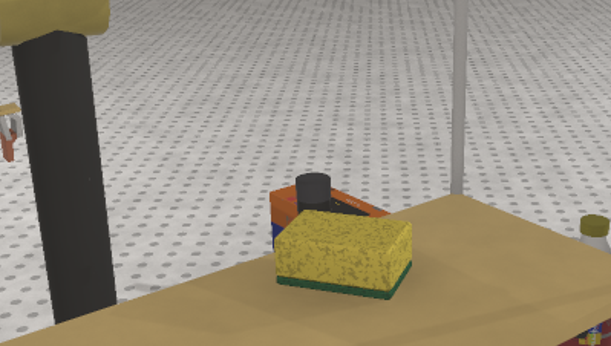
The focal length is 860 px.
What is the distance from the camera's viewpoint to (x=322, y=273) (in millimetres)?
596

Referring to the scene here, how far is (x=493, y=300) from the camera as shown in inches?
22.66

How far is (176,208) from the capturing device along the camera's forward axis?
4.863 ft

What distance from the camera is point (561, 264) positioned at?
0.622 meters
